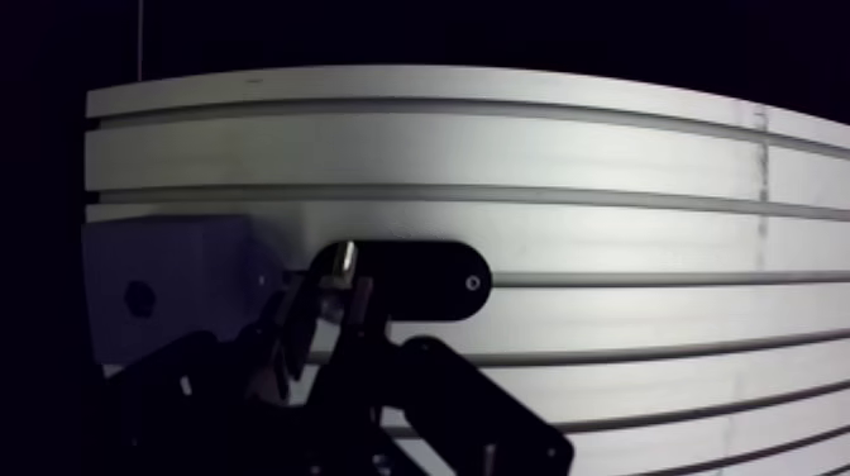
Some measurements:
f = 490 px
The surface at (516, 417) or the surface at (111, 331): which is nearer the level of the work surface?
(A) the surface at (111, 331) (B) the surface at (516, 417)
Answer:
A
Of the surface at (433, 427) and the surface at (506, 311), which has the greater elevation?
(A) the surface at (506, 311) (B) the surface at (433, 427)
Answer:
B
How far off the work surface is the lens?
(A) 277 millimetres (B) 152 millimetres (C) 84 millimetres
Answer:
A
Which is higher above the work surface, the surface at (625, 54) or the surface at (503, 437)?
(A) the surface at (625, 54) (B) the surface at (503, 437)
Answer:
B
